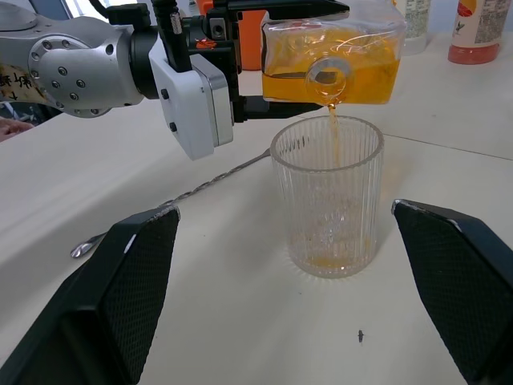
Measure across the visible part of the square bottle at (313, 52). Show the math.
Real size ≈ 8.1 cm
Edges: (262, 52), (400, 52)
Size in pixels = 400 - 262 = 138 px
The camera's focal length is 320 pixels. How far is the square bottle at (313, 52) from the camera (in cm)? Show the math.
Depth = focal length × real size / size in pixels = 320 × 8.1 / 138 = 18.8 cm
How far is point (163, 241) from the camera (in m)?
0.089
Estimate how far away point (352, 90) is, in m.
0.195
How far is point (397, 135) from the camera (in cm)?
34.5
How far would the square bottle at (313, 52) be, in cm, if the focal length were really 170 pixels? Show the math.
Depth = focal length × real size / size in pixels = 170 × 8.1 / 138 = 10.0 cm
